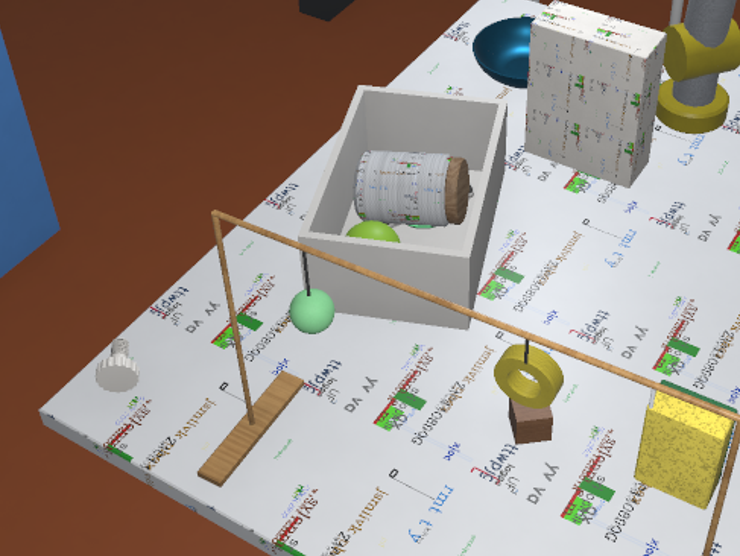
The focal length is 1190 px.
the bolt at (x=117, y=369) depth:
135 centimeters
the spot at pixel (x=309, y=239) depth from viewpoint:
137 centimeters
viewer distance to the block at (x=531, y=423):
127 centimeters
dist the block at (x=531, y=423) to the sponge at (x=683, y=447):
32 centimeters
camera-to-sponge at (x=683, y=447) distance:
96 centimeters
